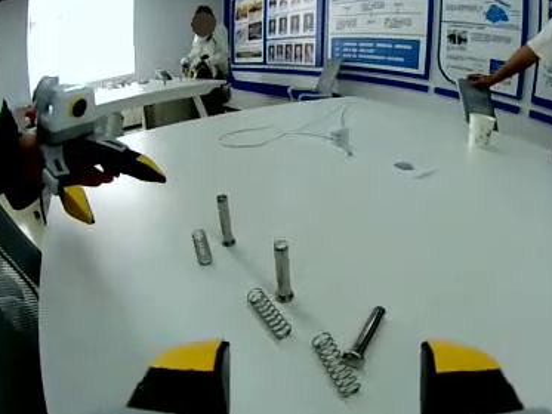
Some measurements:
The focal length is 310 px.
What's nearer the camera in this picture, the spot at column 465, row 11 or the spot at column 178, row 157? spot at column 178, row 157
Report the depth value at the spot at column 96, row 189. In millimeters, please. Number only. 510
Estimate how far from the lens the spot at column 360, row 204 is. In millimeters, please. Number only. 416
depth of the spot at column 358, row 74
In millimeters, please. Number only. 2587
What's nearer the camera in this picture, the spot at column 153, row 340 or the spot at column 145, row 206? spot at column 153, row 340
Using depth, how far is the spot at column 153, row 340 from the spot at column 178, row 157 (millimeters)? Number only. 465
What's the straight distance from the spot at column 360, row 204 over to the spot at column 145, row 206 (millimeters)? Number only. 313
